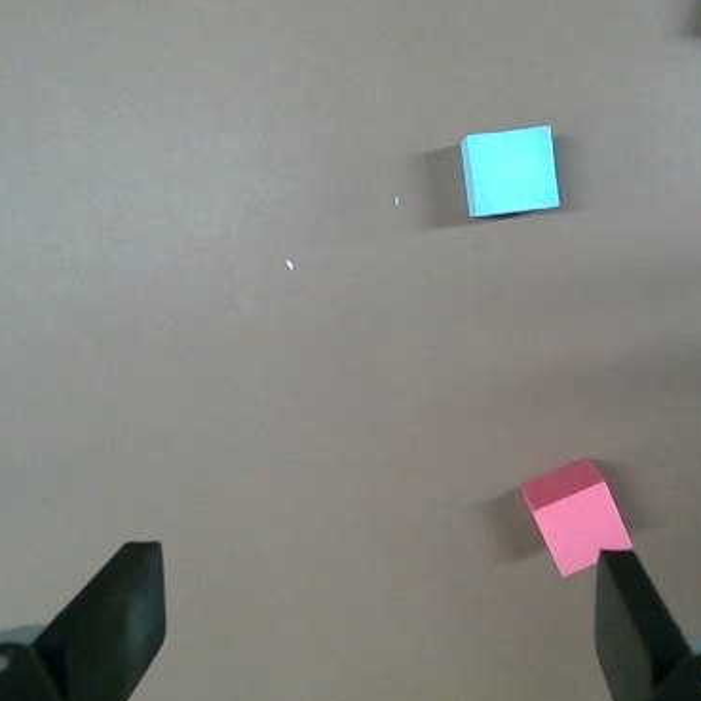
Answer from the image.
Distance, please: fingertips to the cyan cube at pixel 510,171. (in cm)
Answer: 41.1cm
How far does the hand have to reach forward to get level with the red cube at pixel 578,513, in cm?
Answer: 39.3cm
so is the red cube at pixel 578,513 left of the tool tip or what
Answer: Nope
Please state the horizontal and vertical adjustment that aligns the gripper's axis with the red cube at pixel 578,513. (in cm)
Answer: Right by 12.6cm, down by 13.1cm
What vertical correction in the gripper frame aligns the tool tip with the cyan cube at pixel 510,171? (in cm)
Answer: Up by 12.8cm
